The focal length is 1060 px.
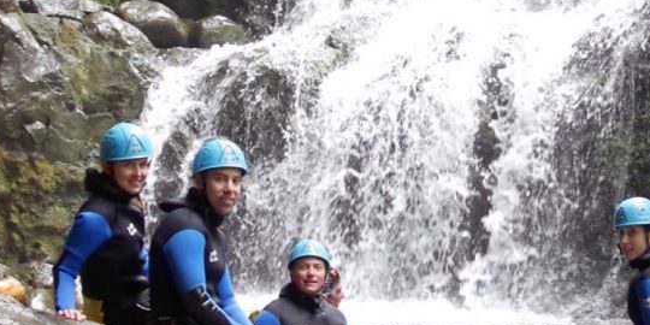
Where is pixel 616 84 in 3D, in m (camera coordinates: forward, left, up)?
(12.94, -3.54, 0.94)

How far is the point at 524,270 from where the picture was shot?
12579 millimetres

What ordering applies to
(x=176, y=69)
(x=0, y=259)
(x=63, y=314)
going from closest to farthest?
(x=63, y=314) < (x=0, y=259) < (x=176, y=69)

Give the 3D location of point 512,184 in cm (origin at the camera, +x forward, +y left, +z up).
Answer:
(1311, -230, -27)

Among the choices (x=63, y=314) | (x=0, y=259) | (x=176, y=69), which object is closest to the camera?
(x=63, y=314)

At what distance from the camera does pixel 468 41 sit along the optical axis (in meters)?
14.8

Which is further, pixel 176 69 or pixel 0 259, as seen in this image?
pixel 176 69

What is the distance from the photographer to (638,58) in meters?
12.8

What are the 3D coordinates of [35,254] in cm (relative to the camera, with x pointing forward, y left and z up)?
(1251, 342, -109)

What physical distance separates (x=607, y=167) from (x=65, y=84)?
666 centimetres

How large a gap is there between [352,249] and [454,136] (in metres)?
1.96

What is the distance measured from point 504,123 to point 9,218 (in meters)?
6.18

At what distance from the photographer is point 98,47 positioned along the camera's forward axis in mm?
14218

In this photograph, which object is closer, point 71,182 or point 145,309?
point 145,309

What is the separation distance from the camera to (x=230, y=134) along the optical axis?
14.3 metres

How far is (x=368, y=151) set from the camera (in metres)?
13.9

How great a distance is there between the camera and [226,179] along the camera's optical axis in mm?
5169

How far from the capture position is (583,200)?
41.5ft

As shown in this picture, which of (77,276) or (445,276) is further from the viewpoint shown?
(445,276)

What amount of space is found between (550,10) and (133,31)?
6.16 m

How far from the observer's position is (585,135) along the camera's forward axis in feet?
42.4

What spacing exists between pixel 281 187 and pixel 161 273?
883 centimetres

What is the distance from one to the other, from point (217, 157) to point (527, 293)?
795cm
